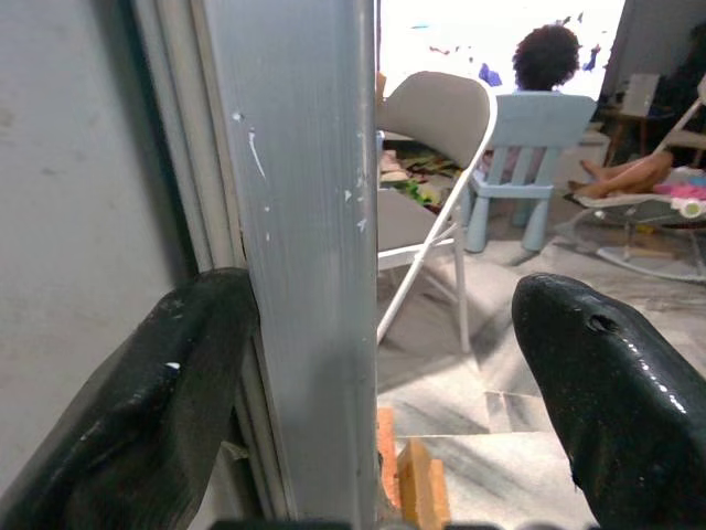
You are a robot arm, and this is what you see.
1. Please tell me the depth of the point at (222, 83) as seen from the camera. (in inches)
3.0
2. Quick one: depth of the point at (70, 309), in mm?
95
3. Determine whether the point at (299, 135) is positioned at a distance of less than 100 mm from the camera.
Yes.
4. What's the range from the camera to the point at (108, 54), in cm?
7.9
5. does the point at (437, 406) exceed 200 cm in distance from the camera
No.
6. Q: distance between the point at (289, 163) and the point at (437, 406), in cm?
110.9
